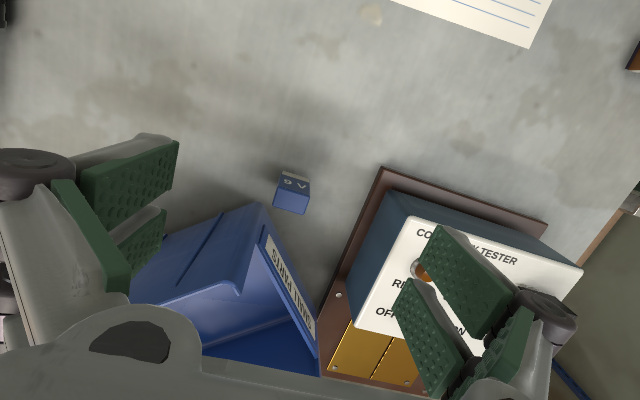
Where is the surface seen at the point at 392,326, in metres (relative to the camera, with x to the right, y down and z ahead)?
(0.061, 0.106, 0.240)

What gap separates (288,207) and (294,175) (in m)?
0.042

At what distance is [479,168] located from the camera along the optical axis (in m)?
0.268

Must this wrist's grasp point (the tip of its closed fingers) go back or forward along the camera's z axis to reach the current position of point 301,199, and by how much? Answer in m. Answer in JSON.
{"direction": "forward", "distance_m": 0.091}

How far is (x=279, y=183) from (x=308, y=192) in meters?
0.024

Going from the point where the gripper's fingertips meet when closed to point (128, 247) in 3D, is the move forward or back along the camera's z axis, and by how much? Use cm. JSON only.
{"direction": "back", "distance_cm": 3.3}

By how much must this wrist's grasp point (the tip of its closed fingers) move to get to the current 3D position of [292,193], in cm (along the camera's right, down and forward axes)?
(-1.2, -2.1, 8.9)

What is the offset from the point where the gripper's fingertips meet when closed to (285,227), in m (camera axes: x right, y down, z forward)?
(-0.025, 0.011, 0.153)

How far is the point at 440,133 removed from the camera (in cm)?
25.4

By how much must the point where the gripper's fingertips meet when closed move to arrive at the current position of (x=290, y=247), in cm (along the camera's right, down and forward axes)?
(-2.1, 3.2, 16.2)

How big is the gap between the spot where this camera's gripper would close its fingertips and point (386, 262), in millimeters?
112

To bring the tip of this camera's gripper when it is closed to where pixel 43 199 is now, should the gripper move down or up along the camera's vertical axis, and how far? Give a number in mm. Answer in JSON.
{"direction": "up", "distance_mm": 16}

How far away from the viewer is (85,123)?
0.237 metres

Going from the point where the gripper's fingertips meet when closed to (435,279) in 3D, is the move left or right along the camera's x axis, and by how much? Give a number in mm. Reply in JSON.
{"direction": "right", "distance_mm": 56}

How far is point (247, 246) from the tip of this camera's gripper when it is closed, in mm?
76

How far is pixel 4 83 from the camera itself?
0.223 meters

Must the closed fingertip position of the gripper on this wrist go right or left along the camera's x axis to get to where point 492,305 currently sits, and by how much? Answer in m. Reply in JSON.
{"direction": "right", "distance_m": 0.063}

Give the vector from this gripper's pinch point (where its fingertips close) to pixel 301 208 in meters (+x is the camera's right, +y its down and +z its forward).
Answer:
(-0.005, -0.010, 0.094)

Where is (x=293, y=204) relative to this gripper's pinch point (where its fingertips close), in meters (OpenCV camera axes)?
(-0.011, -0.013, 0.092)

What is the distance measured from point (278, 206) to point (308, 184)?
0.121 ft
